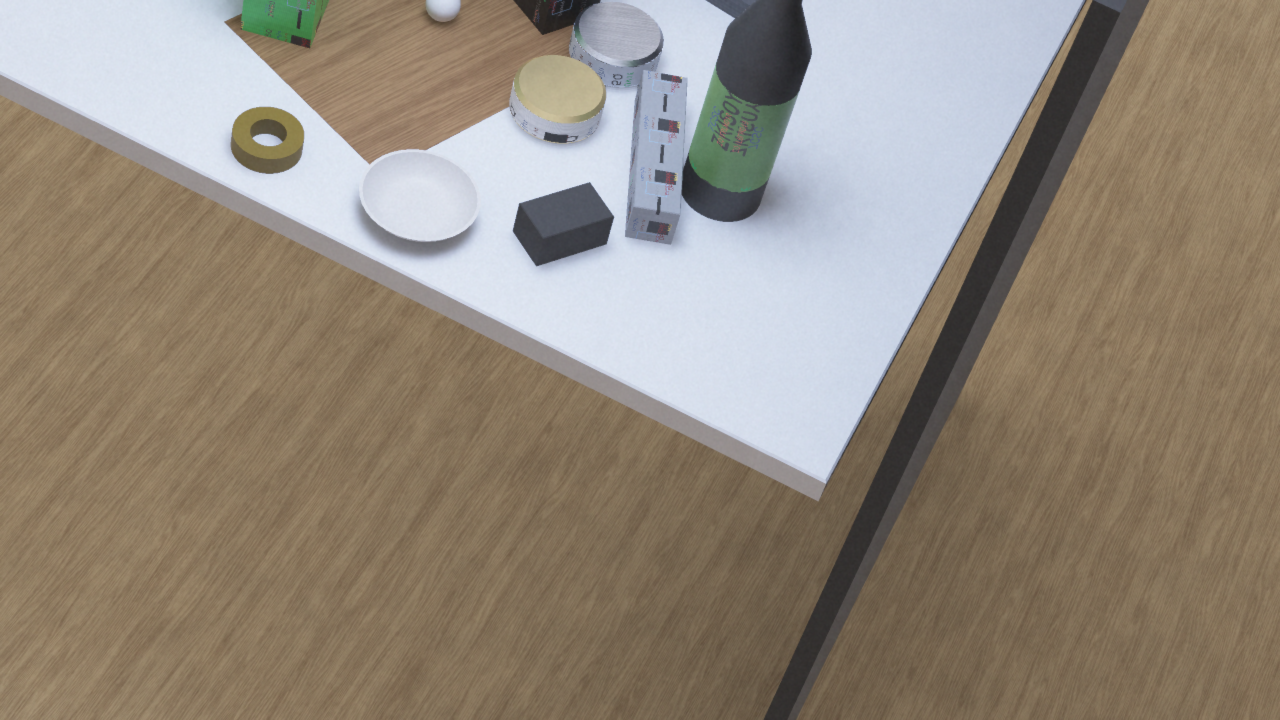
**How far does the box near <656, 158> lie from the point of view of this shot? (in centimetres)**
223 cm.

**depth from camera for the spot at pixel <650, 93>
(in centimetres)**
228 cm.

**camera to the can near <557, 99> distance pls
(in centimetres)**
226 cm.

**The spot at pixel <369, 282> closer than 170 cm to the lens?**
No.

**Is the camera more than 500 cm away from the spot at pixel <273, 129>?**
No.

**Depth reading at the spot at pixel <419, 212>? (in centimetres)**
218 cm.

